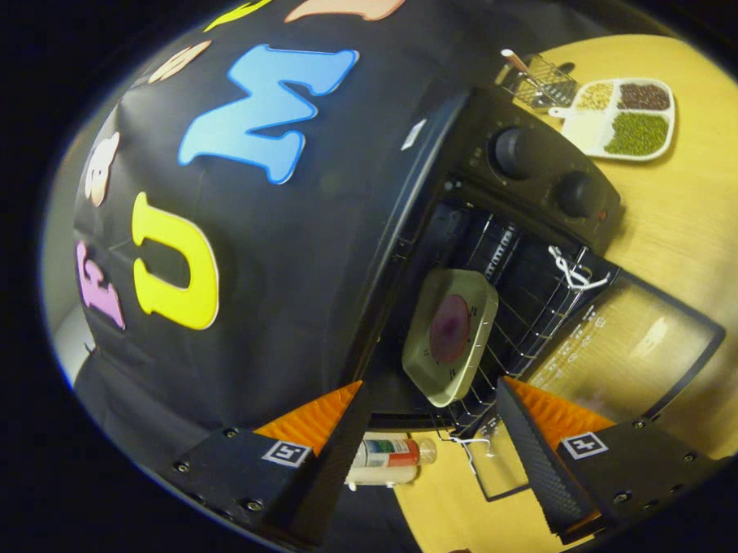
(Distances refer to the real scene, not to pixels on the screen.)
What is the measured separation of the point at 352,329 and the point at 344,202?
31.9 centimetres

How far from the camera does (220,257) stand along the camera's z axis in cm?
46.3

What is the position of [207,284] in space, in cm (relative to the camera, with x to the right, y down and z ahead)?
(-35.6, 1.9, 48.9)

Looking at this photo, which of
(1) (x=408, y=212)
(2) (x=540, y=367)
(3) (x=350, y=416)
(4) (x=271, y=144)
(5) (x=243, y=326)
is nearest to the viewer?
(3) (x=350, y=416)

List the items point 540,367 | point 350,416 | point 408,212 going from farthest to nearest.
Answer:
point 540,367
point 408,212
point 350,416

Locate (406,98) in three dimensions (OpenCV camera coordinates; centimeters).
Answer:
(4.1, -33.3, 33.5)

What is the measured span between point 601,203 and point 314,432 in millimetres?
235

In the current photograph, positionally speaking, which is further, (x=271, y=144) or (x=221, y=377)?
(x=221, y=377)

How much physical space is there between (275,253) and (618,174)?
1.731 ft

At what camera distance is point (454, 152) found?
120 mm

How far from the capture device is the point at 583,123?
172 millimetres

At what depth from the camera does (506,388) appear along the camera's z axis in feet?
0.371

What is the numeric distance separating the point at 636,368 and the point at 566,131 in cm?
30.8

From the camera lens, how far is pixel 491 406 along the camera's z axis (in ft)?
0.619

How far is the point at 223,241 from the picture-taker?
45.0 centimetres

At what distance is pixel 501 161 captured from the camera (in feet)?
0.395

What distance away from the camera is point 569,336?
6.06 inches

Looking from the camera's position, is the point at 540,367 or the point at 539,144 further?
the point at 540,367

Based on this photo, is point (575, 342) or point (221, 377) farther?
point (221, 377)

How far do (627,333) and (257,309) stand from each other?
59.4 centimetres

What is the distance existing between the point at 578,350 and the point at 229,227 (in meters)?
0.548

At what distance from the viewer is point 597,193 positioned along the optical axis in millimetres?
121

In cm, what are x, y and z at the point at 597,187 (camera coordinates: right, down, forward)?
(15.7, -7.5, 12.1)
